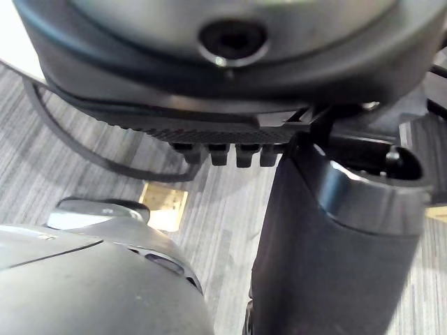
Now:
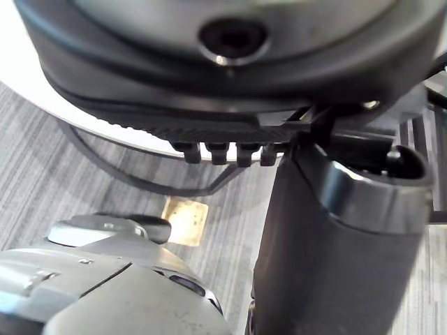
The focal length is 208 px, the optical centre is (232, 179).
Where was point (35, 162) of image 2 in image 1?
[7, 144]
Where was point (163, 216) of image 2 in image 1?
[141, 201]
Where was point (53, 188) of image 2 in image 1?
[25, 170]
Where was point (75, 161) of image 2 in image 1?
[48, 144]
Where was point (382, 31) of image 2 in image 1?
on the gripper
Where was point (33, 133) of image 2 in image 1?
[6, 115]
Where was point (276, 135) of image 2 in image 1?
on the gripper
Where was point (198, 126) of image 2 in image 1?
on the gripper
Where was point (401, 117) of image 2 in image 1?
on the gripper
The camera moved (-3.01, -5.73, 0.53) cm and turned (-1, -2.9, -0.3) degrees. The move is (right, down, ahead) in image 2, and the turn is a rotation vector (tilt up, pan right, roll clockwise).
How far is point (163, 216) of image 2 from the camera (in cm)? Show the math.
Match in image 1: (141, 201)
Lens distortion: small
Corrected for the turn = (141, 201) rotated by (1, 2.9, 0.3) degrees = (153, 196)
Shift in y = 196 - 216 = -20 px
Pixels from centre = 196 - 179 = 17 px
Depth = (focal length * move down - pixels from centre * move ahead) / shift = (208 * (-5.73) - 17 * 0.53) / (-20) = (-1191.84 - 9.01) / (-20) = -1200.85 / (-20) = 60.0 cm
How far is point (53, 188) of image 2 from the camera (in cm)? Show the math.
Match in image 1: (25, 170)
Lens distortion: small
Corrected for the turn = (25, 170) rotated by (1, 2.9, 0.3) degrees = (45, 166)
Shift in y = 166 - 188 = -22 px
Pixels from centre = 166 - 179 = -13 px
Depth = (focal length * move down - pixels from centre * move ahead) / shift = (208 * (-5.73) - (-13) * 0.53) / (-22) = (-1191.84 - (-6.89)) / (-22) = -1184.95 / (-22) = 53.9 cm
